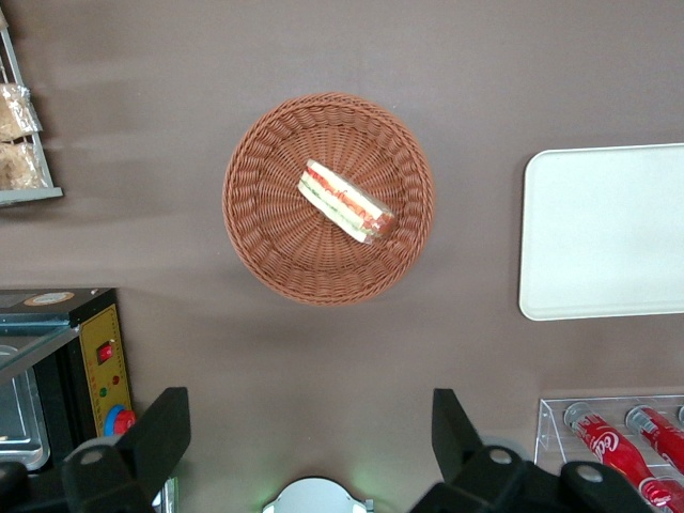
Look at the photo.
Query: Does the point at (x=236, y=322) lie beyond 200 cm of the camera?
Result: nope
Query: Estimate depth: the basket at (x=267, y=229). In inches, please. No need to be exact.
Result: about 25 in
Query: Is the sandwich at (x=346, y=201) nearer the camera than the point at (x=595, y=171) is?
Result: yep
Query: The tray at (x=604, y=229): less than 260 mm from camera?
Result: nope
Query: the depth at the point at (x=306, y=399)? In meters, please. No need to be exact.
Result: about 0.70 m
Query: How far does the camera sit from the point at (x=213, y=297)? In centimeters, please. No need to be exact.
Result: about 66 cm
